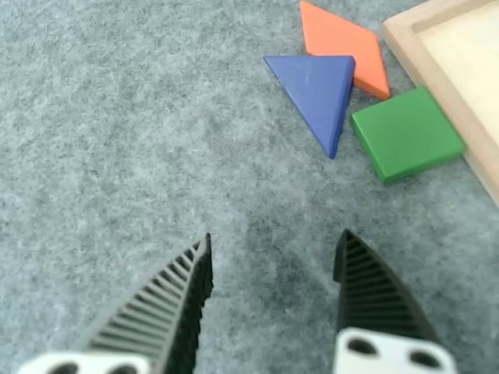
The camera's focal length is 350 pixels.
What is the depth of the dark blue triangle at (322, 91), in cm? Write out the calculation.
Real size ≈ 3.1 cm
Edges: (297, 108), (353, 71)
Apparent size = sqrt((353 - 297)^2 + (108 - 71)^2) = 67 px
Depth = focal length * real size / apparent size = 350 * 3.1 / 67 = 16.2 cm
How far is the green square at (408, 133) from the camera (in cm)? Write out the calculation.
Real size ≈ 3.7 cm
Edges: (366, 150), (447, 118)
Apparent size = sqrt((447 - 366)^2 + (150 - 118)^2) = 87 px
Depth = focal length * real size / apparent size = 350 * 3.7 / 87 = 14.9 cm
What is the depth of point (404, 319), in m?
0.085
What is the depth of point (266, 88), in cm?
18.9
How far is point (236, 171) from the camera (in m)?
0.177
